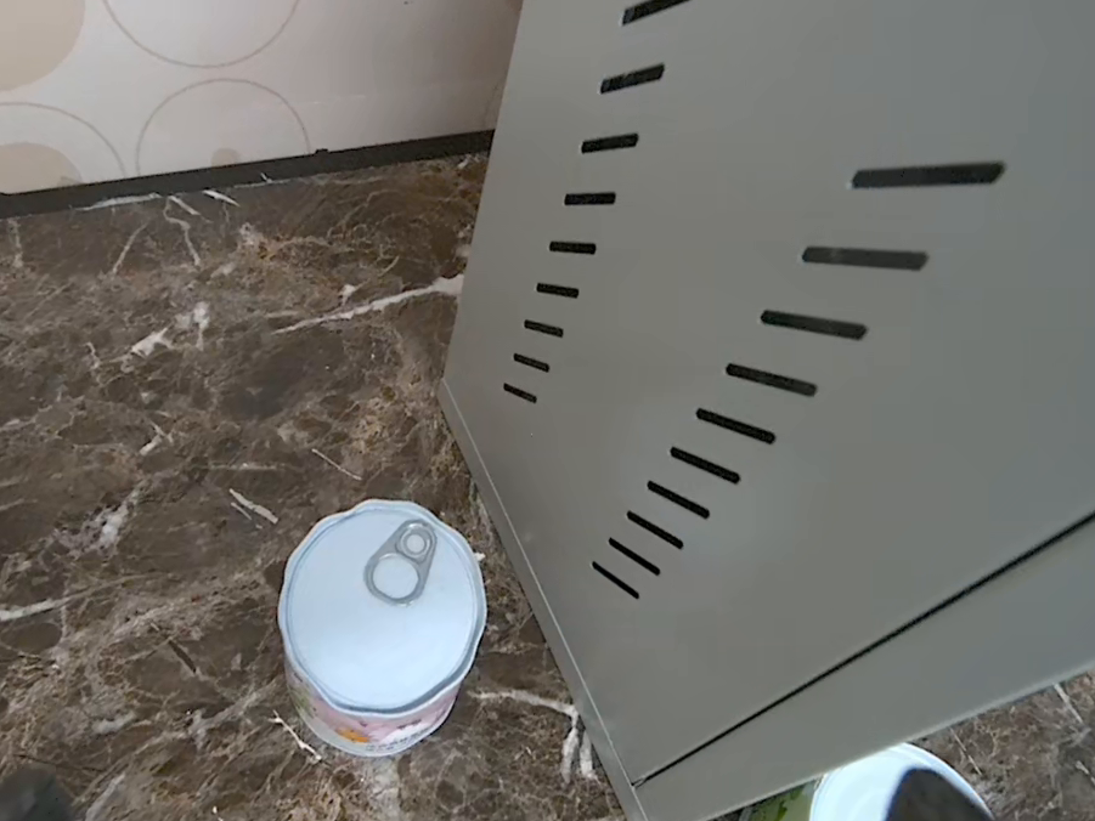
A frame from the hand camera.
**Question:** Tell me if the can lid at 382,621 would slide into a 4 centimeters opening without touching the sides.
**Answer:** nope

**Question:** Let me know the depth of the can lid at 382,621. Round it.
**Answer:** about 29 centimeters

